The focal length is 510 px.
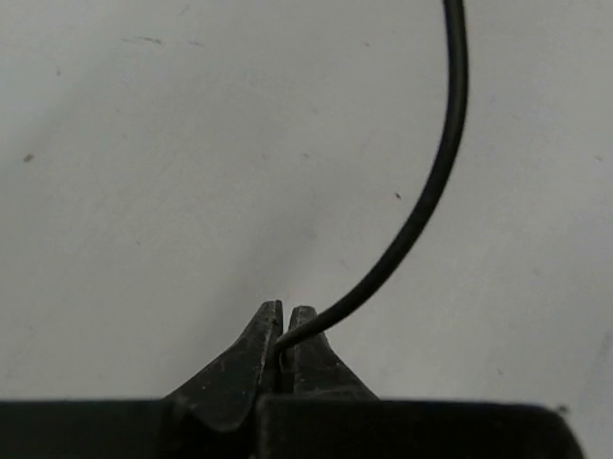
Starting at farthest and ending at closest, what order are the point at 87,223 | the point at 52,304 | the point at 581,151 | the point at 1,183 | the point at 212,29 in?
the point at 212,29 → the point at 1,183 → the point at 87,223 → the point at 52,304 → the point at 581,151

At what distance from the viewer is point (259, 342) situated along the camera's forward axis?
109 mm

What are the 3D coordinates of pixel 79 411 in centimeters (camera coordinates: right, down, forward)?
(-1.6, 1.3, 3.4)

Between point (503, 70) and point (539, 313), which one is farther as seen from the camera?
point (503, 70)

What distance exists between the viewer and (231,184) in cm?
26.6

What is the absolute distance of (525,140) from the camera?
0.780 feet

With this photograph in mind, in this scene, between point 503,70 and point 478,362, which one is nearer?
point 478,362

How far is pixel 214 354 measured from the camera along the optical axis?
0.22 meters

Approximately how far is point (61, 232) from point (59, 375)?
0.270 ft

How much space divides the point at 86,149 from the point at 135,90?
0.163 feet

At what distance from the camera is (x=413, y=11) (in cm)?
30.0

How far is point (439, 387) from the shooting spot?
191mm

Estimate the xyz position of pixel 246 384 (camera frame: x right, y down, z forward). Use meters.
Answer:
(-0.010, 0.027, 0.086)

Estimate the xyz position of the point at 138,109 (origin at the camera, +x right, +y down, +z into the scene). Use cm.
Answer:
(-10.2, -7.3, 31.4)

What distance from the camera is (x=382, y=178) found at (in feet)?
0.81

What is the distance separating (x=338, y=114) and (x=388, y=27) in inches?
2.65

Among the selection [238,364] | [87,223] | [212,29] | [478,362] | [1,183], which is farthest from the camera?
[212,29]

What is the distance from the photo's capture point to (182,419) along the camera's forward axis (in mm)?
40

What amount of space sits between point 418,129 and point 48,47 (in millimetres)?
280

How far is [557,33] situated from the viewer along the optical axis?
0.27 meters

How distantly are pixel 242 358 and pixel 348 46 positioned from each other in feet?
0.79

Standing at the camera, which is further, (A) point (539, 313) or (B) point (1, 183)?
(B) point (1, 183)

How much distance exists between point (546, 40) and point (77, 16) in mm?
321
